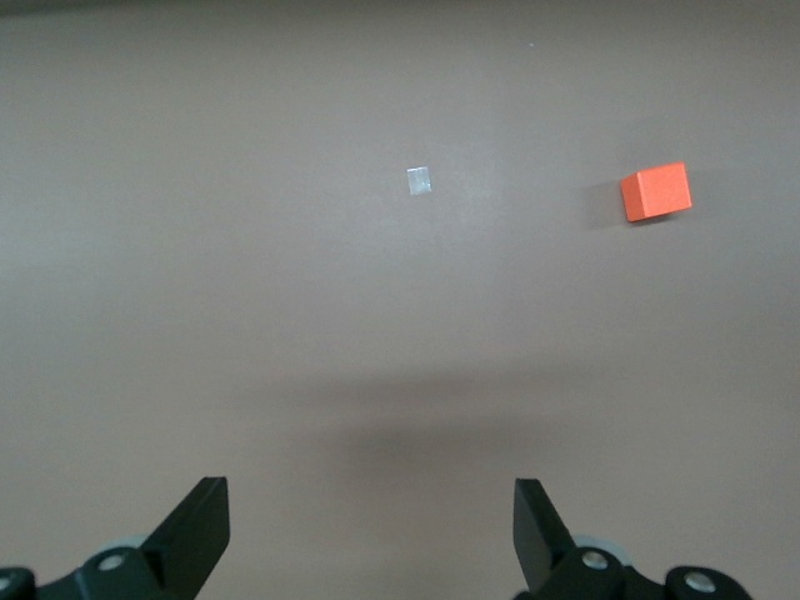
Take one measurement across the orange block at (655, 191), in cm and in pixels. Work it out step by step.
Actual span: about 4.9 cm
Edges: (651, 169), (661, 214)
Span in pixels = sqrt((661 - 651)^2 + (214 - 169)^2) = 46 px
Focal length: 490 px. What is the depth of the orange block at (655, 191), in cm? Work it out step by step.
Distance = focal length * actual span / span in pixels = 490 * 4.9 / 46 = 52.2 cm
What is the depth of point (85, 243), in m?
0.59
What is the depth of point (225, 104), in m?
0.57
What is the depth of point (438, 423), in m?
0.58
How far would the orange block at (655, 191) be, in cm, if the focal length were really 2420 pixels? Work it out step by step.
Distance = focal length * actual span / span in pixels = 2420 * 4.9 / 46 = 257.8 cm
